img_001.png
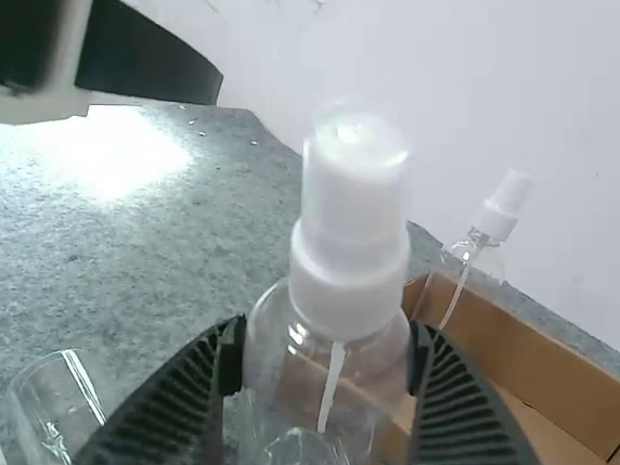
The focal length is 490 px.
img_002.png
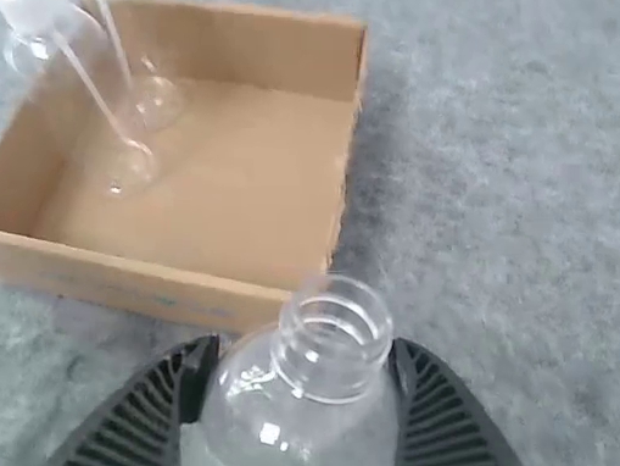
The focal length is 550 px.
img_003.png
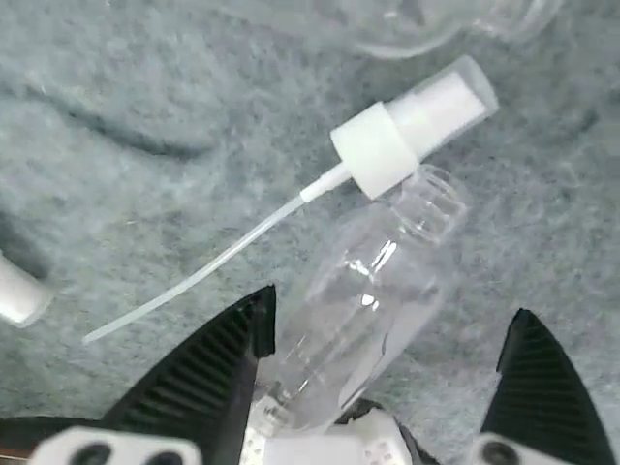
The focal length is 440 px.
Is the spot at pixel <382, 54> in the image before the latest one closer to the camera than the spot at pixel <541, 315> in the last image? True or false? false
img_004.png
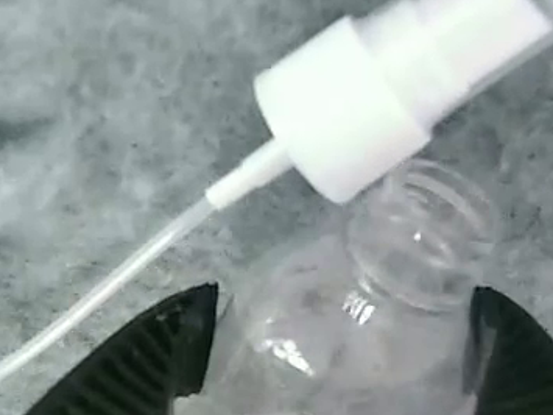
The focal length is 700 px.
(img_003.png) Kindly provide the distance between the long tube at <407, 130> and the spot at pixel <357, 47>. 2.8cm
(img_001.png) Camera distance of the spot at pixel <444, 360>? 10.8cm
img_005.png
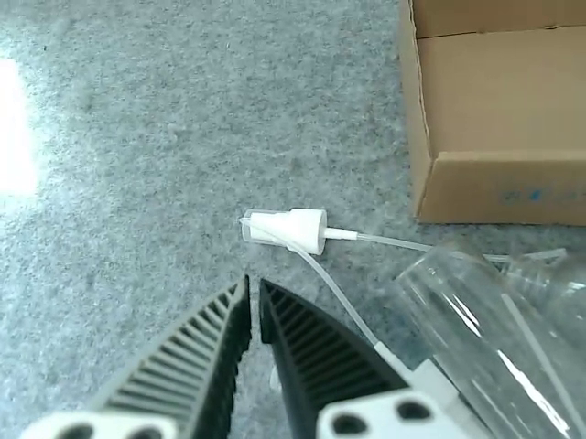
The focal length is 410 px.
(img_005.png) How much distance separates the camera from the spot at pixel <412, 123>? 22.3cm
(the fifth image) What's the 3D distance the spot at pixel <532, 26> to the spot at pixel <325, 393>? 29.1cm
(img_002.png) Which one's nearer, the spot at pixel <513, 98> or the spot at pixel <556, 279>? the spot at pixel <556, 279>
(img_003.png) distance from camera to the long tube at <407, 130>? 12.2cm
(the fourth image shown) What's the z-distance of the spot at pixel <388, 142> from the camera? 10.5cm
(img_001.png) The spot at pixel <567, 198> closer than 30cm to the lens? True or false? false
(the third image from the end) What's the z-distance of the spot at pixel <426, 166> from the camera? 14.3cm
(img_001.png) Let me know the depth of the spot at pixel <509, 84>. 45.5cm
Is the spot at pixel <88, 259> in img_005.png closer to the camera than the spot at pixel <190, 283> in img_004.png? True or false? false
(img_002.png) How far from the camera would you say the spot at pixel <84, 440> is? 8.9cm
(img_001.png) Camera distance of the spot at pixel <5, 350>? 26.2cm
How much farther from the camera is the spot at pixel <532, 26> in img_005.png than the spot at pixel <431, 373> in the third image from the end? 7.5cm
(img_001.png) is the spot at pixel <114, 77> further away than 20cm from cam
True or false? false
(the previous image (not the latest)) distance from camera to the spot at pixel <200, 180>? 12.9cm
